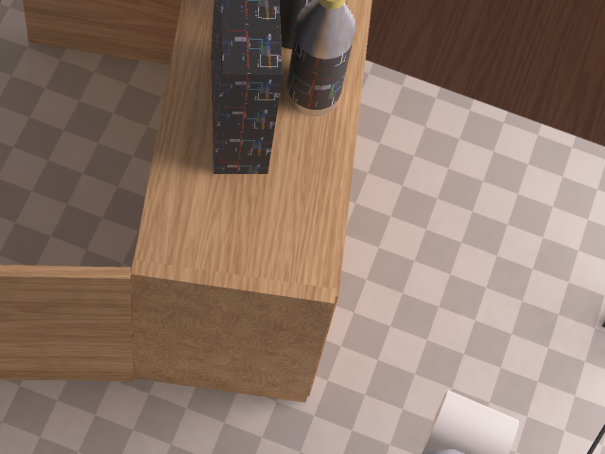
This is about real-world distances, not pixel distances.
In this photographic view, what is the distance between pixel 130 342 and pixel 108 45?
50.6cm

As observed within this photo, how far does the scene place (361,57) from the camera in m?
1.698

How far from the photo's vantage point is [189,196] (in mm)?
1595

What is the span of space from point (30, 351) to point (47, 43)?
514mm

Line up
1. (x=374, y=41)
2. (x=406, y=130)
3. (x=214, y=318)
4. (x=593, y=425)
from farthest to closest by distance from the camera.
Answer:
(x=374, y=41) → (x=406, y=130) → (x=593, y=425) → (x=214, y=318)

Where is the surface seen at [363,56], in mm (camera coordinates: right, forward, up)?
(72, 1699, 202)

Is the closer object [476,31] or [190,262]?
[190,262]

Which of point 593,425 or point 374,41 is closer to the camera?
point 593,425

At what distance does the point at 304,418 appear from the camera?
72.26 inches

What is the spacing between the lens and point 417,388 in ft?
6.129

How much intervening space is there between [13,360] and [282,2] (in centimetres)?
55.2

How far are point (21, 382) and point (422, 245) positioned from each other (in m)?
0.566

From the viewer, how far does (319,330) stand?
1.627 metres

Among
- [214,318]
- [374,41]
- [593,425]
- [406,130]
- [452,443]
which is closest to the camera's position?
[452,443]

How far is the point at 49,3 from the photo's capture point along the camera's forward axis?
1948mm

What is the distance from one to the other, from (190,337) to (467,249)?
462mm

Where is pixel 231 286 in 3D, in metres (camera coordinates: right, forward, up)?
(-0.077, 1.552, -0.064)

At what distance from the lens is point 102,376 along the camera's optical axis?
181.5 centimetres

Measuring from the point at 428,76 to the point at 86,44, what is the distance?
1.299 meters

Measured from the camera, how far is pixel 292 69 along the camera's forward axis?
5.261 ft

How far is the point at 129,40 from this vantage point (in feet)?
6.569

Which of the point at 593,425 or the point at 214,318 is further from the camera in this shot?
the point at 593,425

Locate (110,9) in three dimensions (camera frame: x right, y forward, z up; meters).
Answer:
(-0.261, 1.943, 0.294)
